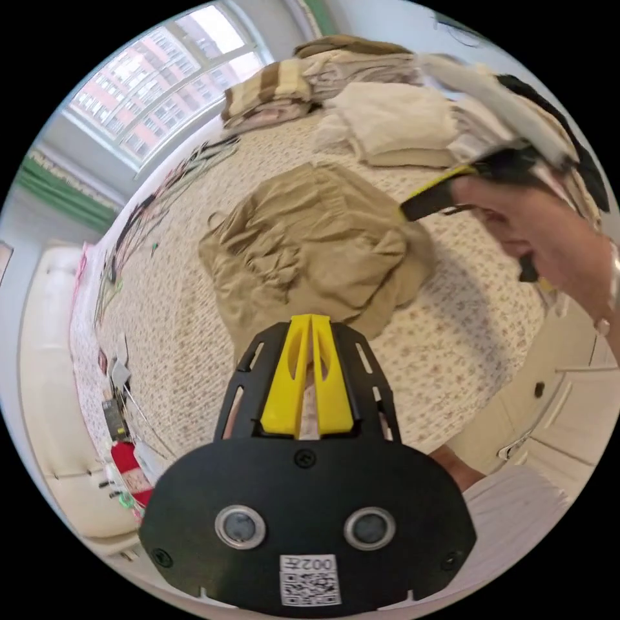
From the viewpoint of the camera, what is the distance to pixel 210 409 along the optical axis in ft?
0.924

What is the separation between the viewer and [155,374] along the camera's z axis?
334 millimetres

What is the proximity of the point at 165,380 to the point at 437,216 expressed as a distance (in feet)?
2.130

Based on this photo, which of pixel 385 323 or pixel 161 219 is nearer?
pixel 385 323

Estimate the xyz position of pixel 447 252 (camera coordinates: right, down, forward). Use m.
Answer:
(0.210, -0.100, 0.229)

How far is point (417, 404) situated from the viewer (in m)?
0.206

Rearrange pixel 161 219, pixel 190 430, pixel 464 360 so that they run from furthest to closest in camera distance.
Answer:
pixel 161 219, pixel 190 430, pixel 464 360

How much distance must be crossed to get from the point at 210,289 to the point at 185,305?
0.244 ft

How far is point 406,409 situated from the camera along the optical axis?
0.209m

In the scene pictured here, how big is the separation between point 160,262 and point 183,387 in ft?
1.246

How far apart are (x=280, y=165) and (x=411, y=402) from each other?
1.867ft

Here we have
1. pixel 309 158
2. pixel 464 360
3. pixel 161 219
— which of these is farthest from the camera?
pixel 161 219

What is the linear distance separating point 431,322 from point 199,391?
41.3 centimetres

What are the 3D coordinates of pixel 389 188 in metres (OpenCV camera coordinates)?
(0.143, -0.239, 0.273)

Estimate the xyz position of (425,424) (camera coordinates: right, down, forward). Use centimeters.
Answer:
(15.5, 15.0, 19.7)

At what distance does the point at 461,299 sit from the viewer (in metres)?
0.215

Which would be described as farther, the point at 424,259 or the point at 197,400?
the point at 197,400

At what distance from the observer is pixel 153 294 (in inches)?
15.60

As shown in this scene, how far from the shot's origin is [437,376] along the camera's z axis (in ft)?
0.677

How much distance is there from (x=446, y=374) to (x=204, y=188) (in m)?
0.757

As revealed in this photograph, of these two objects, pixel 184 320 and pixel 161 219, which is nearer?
pixel 184 320

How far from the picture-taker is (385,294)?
0.231 metres

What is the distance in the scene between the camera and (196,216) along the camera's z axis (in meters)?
0.403
